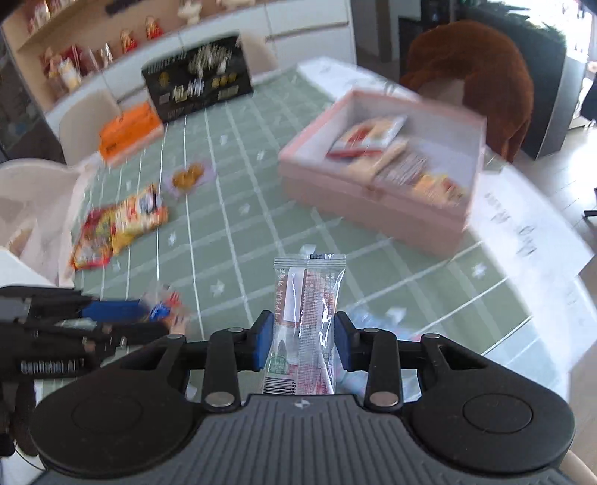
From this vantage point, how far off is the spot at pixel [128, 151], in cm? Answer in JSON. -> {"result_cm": 50.2}
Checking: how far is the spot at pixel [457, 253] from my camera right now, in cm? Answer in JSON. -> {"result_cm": 25.2}
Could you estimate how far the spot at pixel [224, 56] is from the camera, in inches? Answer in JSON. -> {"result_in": 19.2}
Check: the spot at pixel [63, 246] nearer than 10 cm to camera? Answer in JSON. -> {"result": false}
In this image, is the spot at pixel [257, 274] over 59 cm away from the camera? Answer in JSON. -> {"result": false}
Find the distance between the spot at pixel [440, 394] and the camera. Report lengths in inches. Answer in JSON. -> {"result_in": 2.1}
